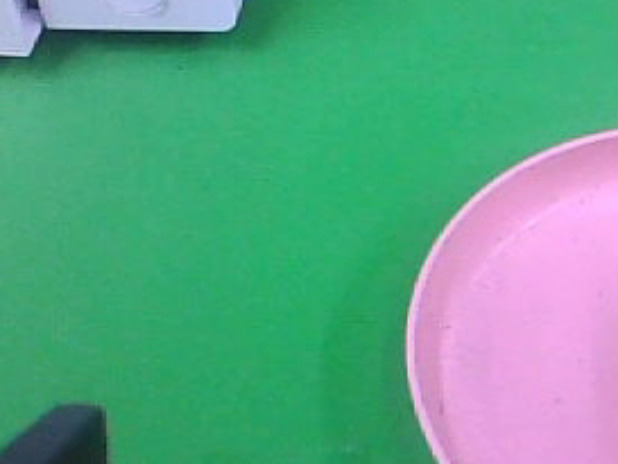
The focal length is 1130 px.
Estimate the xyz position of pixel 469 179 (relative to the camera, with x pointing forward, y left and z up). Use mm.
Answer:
(470, -67, 22)

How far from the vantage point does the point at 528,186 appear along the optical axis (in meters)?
0.434

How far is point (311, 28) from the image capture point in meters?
0.544

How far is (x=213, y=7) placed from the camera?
0.515 m

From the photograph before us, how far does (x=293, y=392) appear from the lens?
1.353ft

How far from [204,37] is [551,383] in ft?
0.814

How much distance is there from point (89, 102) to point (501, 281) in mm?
213

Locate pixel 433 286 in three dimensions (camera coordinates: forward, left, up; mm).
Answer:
(412, -45, -20)

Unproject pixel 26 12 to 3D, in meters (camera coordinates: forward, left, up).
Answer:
(0.536, 0.130, 0.102)

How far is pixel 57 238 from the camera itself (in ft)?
1.546

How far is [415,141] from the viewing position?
19.23 inches

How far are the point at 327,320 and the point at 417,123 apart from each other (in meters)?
0.112

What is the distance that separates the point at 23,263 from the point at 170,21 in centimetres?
13.4

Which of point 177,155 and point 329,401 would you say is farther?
point 177,155

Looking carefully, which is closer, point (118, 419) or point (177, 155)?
point (118, 419)

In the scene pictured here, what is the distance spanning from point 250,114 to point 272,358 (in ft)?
0.434

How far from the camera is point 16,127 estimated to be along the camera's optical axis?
1.699 ft

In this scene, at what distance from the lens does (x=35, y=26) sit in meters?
0.541

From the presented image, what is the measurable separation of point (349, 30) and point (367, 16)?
1.3 centimetres

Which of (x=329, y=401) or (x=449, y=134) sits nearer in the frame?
(x=329, y=401)

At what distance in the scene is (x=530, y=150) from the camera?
1.568 ft
